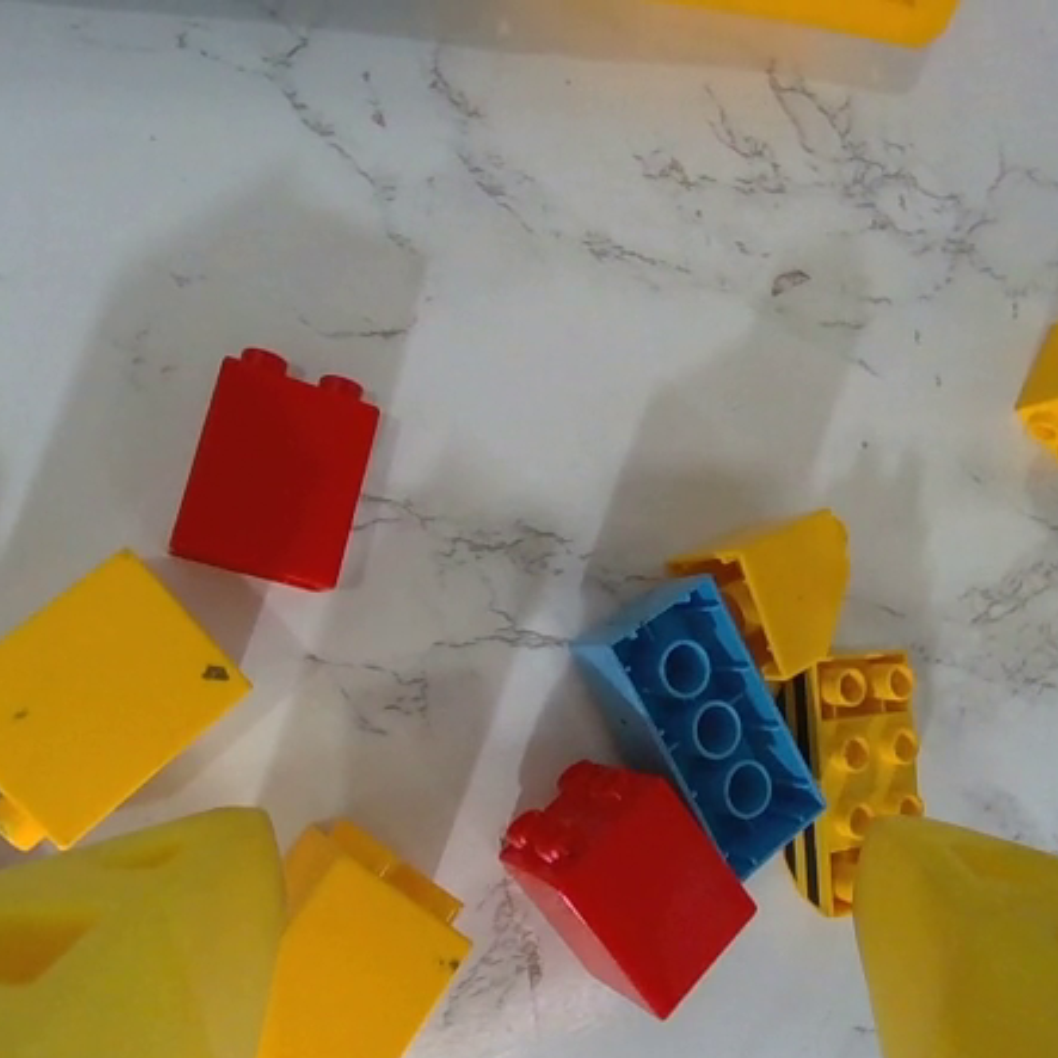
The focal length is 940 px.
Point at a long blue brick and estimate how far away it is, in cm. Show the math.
Position in the image: (667, 667)
Endpoints: (634, 603), (766, 860)
Apparent size = √((766 − 634)² + (860 − 603)²) = 289 px
Physical size ≈ 6.6 cm
Distance = focal length × physical size / apparent size = 940 × 6.6 / 289 = 21.5 cm
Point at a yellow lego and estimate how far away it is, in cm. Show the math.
Position in the image: (82, 703)
Endpoints: (11, 633), (143, 785)
Apparent size = √((143 − 11)² + (785 − 633)²) = 201 px
Physical size ≈ 3.1 cm
Distance = focal length × physical size / apparent size = 940 × 3.1 / 201 = 14.5 cm
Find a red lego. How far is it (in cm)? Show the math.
Position in the image: (619, 865)
Endpoints: (559, 792), (706, 971)
Apparent size = √((706 − 559)² + (971 − 792)²) = 232 px
Physical size ≈ 4.8 cm
Distance = focal length × physical size / apparent size = 940 × 4.8 / 232 = 19.4 cm
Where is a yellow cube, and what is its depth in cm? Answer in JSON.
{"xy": [376, 949], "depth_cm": 16.4}
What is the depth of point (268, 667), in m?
0.191
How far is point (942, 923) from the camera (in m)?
0.075
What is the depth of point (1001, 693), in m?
0.281
